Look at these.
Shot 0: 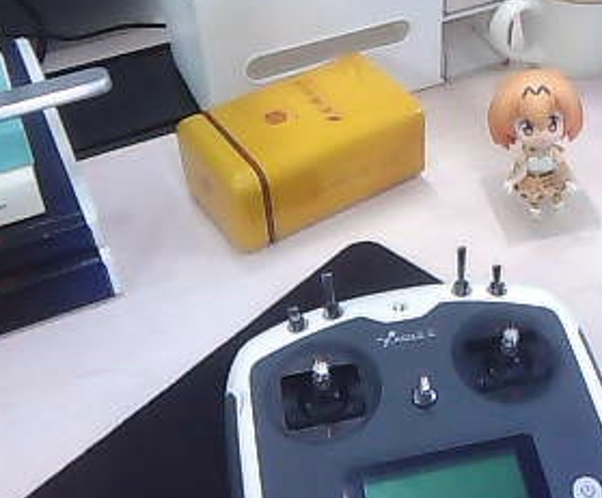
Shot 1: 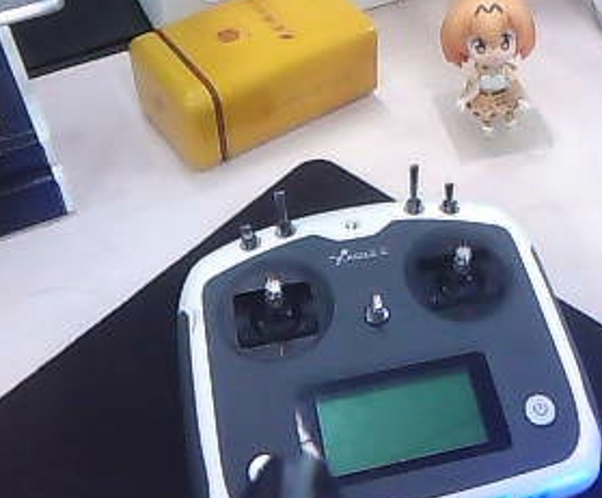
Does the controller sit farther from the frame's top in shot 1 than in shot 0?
no
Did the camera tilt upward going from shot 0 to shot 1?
no
